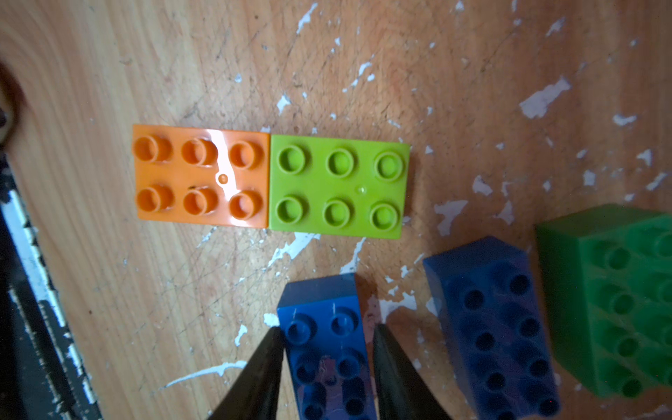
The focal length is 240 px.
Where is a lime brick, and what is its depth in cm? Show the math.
Pixel: (337, 180)
Endpoints: (270, 182), (405, 191)
Size in pixels = sqrt((405 - 270)^2 + (191 - 182)^2) = 135 px
True size ≈ 4.9 cm
Depth = focal length * true size / size in pixels = 240 * 4.9 / 135 = 8.7 cm
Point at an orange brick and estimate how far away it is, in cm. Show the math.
Pixel: (201, 171)
Endpoints: (135, 171), (268, 180)
Size in pixels = sqrt((268 - 135)^2 + (180 - 171)^2) = 133 px
True size ≈ 4.9 cm
Depth = focal length * true size / size in pixels = 240 * 4.9 / 133 = 8.8 cm
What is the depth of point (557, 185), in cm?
9.9
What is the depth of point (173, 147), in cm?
8.5
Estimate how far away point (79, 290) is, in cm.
11.2
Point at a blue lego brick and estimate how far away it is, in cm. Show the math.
Pixel: (318, 307)
Endpoints: (288, 358), (365, 346)
Size in pixels = sqrt((365 - 288)^2 + (358 - 346)^2) = 78 px
True size ≈ 3.0 cm
Depth = focal length * true size / size in pixels = 240 * 3.0 / 78 = 9.2 cm
